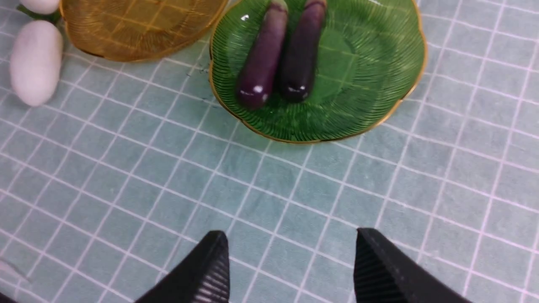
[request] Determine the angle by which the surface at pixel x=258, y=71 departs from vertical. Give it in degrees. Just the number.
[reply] 72
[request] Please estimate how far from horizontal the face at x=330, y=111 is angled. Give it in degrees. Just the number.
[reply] 5
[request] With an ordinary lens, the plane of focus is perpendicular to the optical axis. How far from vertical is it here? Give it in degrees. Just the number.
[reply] 66
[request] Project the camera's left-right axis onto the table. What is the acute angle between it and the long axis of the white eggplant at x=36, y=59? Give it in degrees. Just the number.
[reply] 87
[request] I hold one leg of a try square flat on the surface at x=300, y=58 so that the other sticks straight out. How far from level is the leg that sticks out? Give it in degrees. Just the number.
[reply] 75
